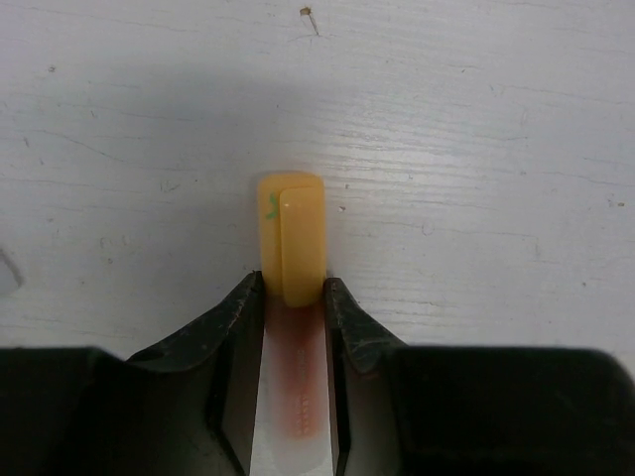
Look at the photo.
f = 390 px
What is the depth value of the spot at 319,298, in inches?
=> 5.7 in
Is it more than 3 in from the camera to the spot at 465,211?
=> yes
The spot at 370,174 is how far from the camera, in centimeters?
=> 14.4 cm
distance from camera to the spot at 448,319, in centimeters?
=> 15.9 cm
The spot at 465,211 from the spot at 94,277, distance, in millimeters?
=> 144 mm
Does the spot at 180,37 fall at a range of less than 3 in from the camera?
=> no
